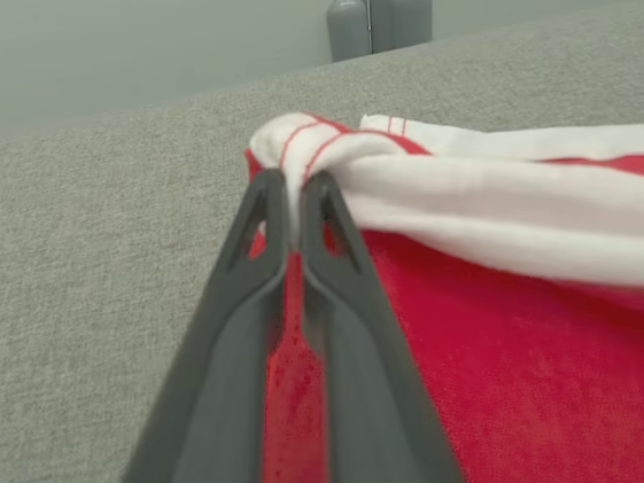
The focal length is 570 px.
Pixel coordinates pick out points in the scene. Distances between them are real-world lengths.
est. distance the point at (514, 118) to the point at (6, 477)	19.3 centimeters.
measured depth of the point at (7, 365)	15.8 centimeters.
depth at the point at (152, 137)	22.4 centimeters.
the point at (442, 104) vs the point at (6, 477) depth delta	7.9 centimeters.
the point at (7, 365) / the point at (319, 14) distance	44.9 centimeters.
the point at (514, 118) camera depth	20.7 centimeters.
